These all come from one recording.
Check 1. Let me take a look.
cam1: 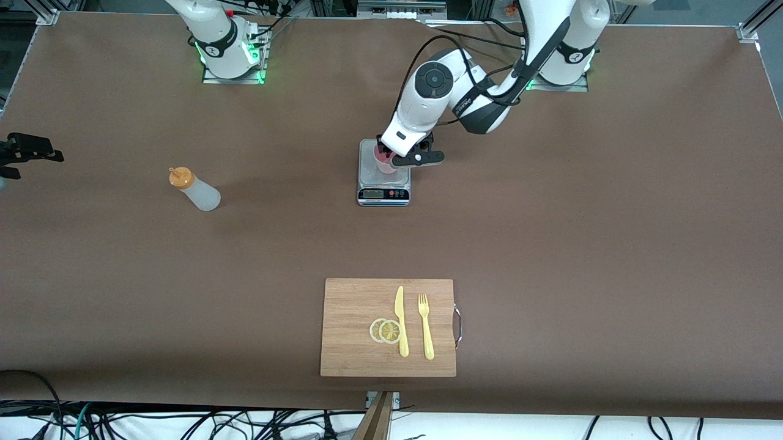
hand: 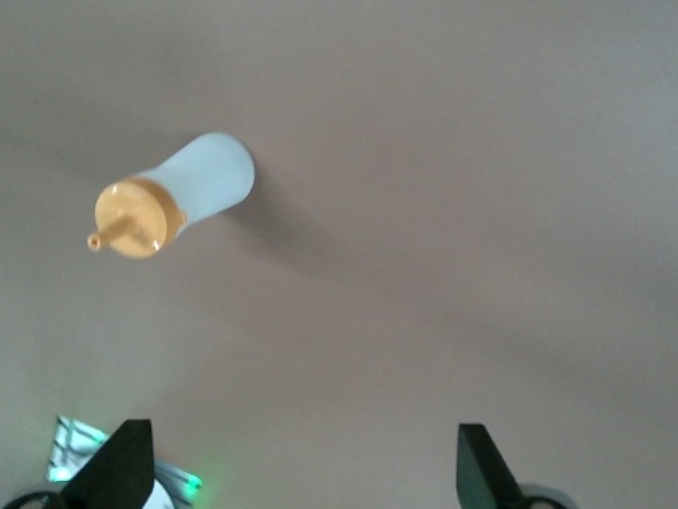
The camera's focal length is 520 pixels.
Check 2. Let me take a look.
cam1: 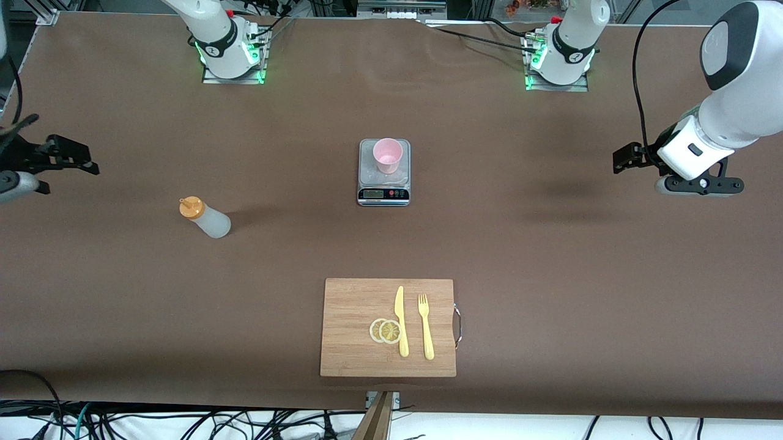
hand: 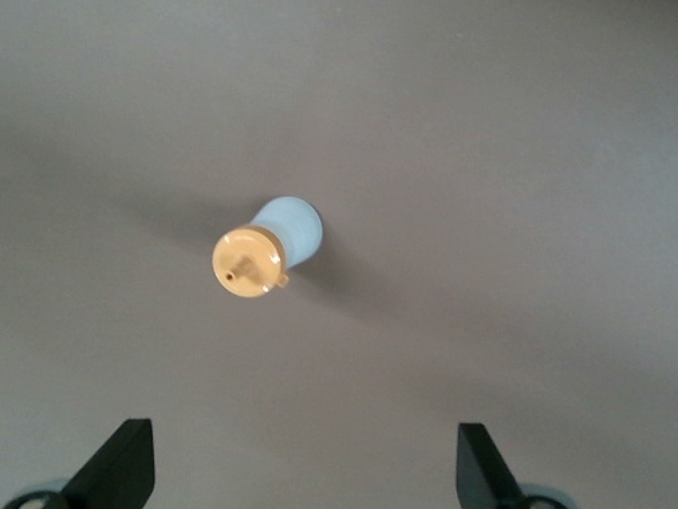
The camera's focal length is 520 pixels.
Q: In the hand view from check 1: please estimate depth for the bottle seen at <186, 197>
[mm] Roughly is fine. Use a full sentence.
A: The depth at the bottle seen at <186, 197> is 377 millimetres.
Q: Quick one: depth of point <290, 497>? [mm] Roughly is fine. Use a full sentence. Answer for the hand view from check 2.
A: The z-distance from the camera to point <290, 497> is 614 millimetres.
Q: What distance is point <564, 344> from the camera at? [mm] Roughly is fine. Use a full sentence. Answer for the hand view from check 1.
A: Point <564, 344> sits 494 millimetres from the camera.
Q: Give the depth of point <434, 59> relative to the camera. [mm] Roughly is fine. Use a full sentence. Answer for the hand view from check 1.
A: Point <434, 59> appears at a camera distance of 421 millimetres.
